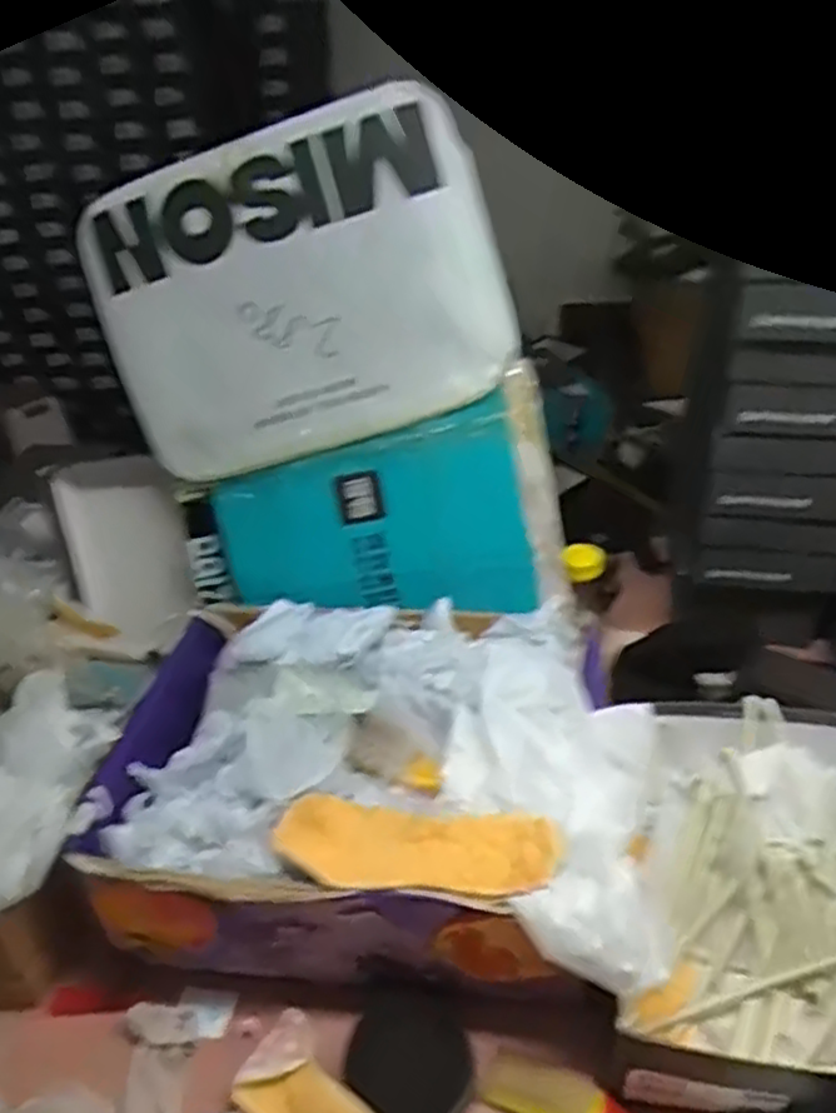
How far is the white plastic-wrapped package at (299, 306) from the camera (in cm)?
79.5
